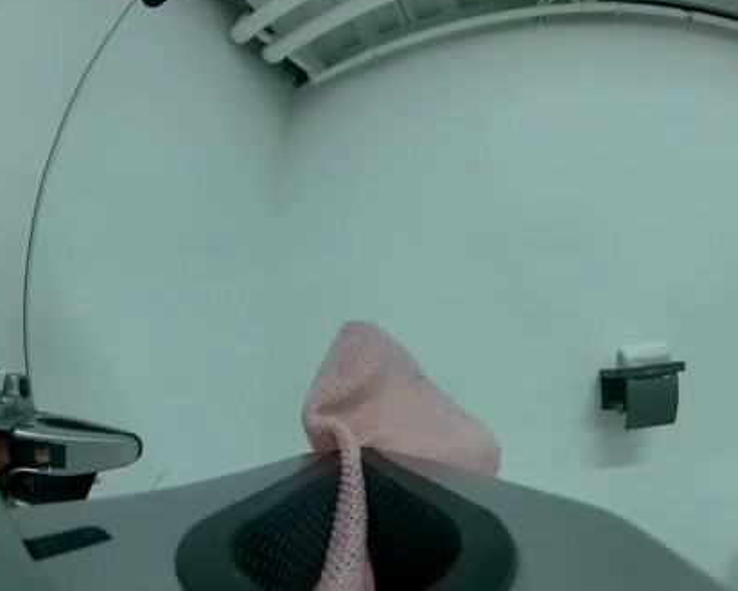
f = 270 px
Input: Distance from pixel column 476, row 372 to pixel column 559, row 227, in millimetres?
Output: approx 454 millimetres
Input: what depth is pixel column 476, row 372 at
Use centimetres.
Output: It's roughly 66.9 centimetres from the lens.
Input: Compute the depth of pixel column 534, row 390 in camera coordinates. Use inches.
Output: Depth: 23.6 inches.
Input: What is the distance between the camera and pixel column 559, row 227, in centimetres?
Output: Approximately 65.7 centimetres.
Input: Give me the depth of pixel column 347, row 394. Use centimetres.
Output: About 11.5 centimetres.
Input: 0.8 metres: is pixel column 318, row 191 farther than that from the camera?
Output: yes
